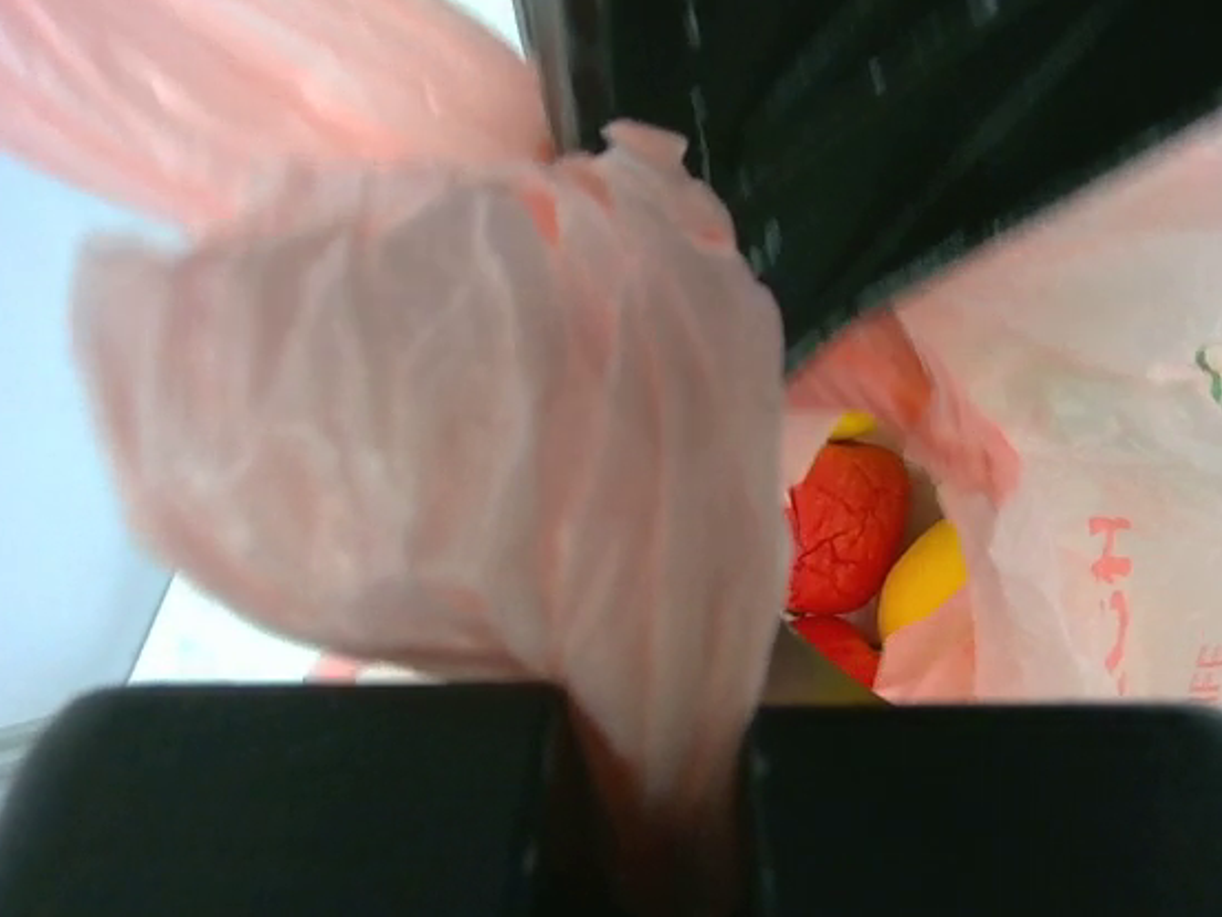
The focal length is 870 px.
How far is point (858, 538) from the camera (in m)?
0.309
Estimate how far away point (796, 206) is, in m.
0.081
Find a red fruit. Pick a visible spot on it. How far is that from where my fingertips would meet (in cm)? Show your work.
Where the fingertips would meet: at (676, 525), depth: about 14.9 cm
Red fruit: at (847, 511), depth: about 30.9 cm
Ahead = object depth - fingertip depth = 30.9 - 14.9 = 16.0 cm
Right of the fingertips: about 5.9 cm
Down from the fingertips: about 1.5 cm
Total distance = sqrt(ahead^2 + right^2 + down^2) = sqrt(16.0^2 + 5.9^2 + 1.5^2) = 17.1 cm
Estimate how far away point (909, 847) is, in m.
0.030
